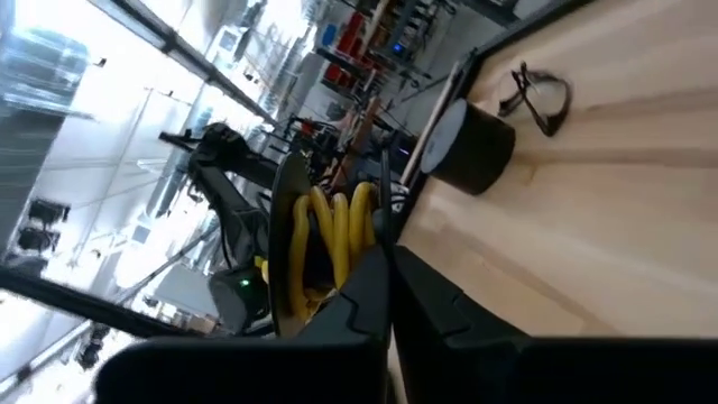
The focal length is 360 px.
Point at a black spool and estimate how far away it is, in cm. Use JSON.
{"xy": [472, 139], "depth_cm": 42.9}
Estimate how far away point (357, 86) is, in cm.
461.9
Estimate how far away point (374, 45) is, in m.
4.45
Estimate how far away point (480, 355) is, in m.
0.05
